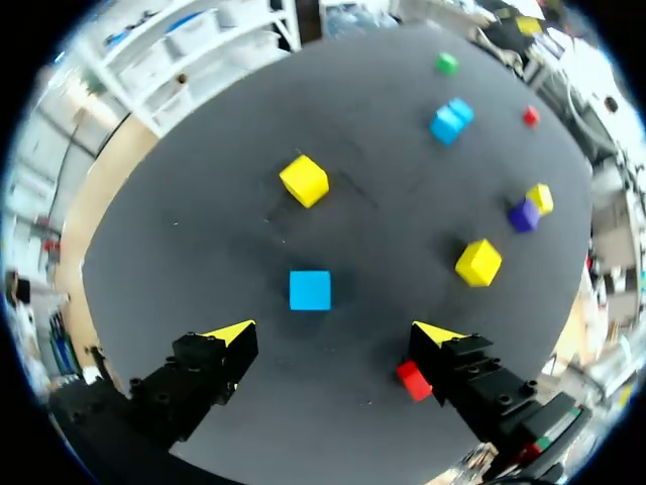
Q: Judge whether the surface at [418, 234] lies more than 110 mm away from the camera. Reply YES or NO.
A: YES
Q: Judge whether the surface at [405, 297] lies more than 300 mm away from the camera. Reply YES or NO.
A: NO
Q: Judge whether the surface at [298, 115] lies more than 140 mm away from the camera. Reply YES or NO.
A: YES
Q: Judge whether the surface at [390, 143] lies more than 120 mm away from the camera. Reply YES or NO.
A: YES
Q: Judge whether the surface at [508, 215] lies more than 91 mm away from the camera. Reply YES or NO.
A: YES
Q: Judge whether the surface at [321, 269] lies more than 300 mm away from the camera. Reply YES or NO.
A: NO
